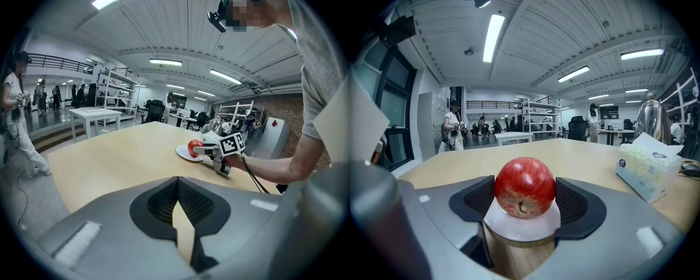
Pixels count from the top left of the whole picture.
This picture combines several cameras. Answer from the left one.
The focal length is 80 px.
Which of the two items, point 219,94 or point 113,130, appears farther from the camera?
point 219,94

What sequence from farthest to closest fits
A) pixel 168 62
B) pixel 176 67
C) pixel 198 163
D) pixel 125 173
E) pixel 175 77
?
1. pixel 175 77
2. pixel 176 67
3. pixel 168 62
4. pixel 198 163
5. pixel 125 173

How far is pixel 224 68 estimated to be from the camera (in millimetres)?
2118

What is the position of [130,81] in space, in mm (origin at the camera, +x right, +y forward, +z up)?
(-1977, 2903, 2487)

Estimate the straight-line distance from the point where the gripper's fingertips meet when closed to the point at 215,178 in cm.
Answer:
25.6

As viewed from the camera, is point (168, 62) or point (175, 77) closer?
point (168, 62)

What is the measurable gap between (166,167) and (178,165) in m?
0.05

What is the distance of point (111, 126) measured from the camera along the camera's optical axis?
2.44 metres

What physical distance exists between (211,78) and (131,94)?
3960 mm

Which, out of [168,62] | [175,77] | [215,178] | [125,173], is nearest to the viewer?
[125,173]

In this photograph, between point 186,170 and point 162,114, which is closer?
point 186,170

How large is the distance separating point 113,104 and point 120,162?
4.02 m

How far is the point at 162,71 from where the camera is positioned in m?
3.57

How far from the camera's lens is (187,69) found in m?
3.07

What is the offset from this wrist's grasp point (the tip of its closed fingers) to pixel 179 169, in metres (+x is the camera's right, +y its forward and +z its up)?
(0.004, 0.193, -0.064)

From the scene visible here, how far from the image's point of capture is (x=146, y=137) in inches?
19.89

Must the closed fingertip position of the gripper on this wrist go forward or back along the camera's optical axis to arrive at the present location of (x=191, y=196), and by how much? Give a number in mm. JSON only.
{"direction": "back", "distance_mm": 28}

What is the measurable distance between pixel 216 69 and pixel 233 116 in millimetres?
2151

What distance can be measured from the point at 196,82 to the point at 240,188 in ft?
17.30

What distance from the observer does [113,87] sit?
7.485 feet

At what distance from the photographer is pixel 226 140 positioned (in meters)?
0.26

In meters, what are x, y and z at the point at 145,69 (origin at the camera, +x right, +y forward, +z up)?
(-1.660, 3.540, 3.742)

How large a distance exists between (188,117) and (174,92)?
10.623ft

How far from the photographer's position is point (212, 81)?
355.1 cm

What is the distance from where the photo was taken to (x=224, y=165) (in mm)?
298

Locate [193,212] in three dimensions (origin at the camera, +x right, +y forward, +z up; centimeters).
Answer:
(1.9, 7.6, -8.6)

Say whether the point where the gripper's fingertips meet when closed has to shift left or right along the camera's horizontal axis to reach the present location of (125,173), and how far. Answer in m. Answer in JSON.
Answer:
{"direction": "left", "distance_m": 0.163}
